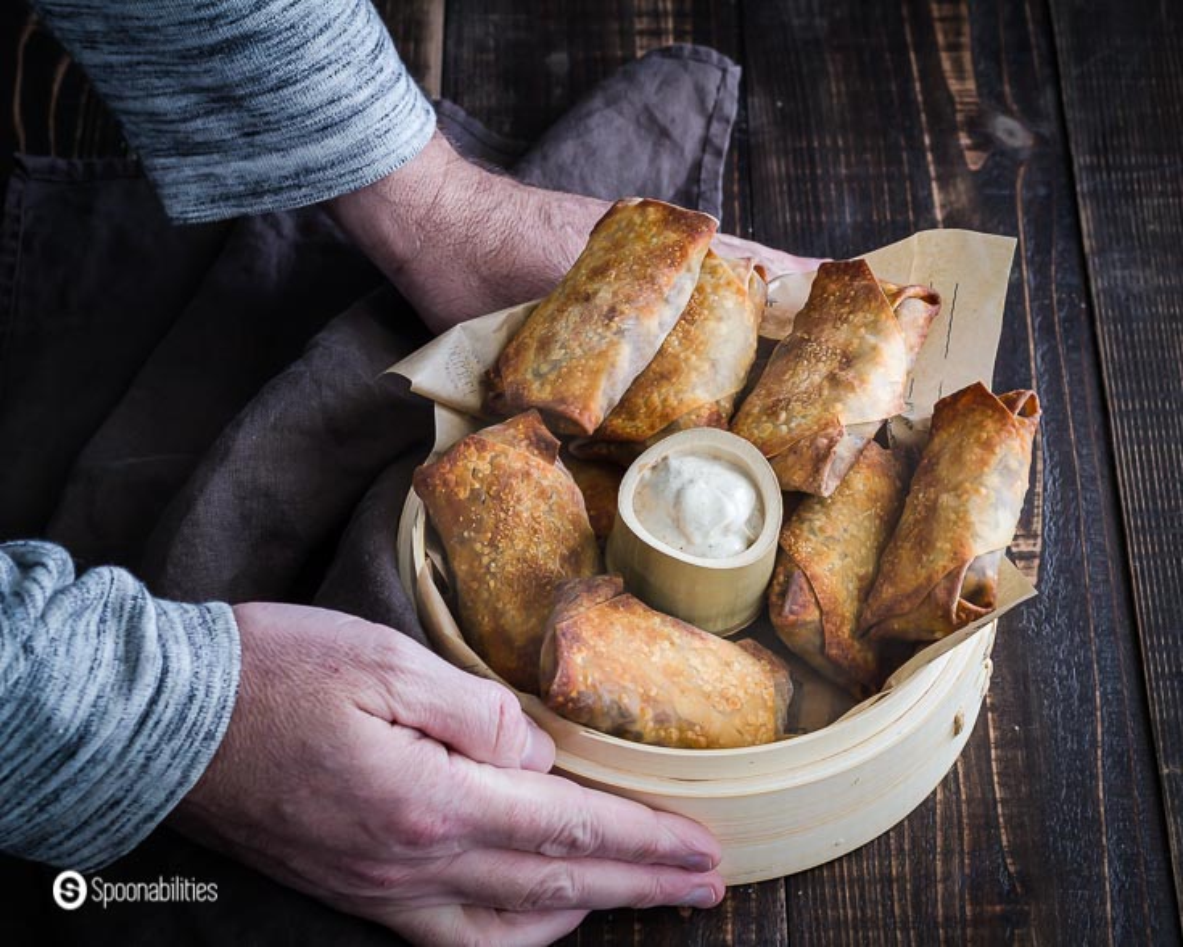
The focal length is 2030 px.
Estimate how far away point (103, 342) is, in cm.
90.3
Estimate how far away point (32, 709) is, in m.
0.637
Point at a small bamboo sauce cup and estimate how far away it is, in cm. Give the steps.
Position in the image: (686, 572)
Edge pixels: (696, 625), (702, 427)
Apparent span = √((702 − 696)² + (625 − 427)²) = 198 px
Actual span ≈ 6.9 cm
Depth = focal length × actual span / apparent span = 2030 × 6.9 / 198 = 70.7 cm
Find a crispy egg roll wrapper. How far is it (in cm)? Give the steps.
Position in the image: (507, 537)
Edge pixels: (498, 424), (520, 688)
Apparent span = √((520 − 498)² + (688 − 424)²) = 265 px
Actual span ≈ 9.5 cm
Depth = focal length × actual span / apparent span = 2030 × 9.5 / 265 = 72.8 cm
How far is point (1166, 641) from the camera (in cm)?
83.4
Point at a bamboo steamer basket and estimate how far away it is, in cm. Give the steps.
Position in the image: (774, 777)
Edge pixels: (436, 646), (934, 786)
Apparent span = √((934 − 436)² + (786 − 646)²) = 517 px
Actual span ≈ 18.2 cm
Depth = focal length × actual span / apparent span = 2030 × 18.2 / 517 = 71.5 cm
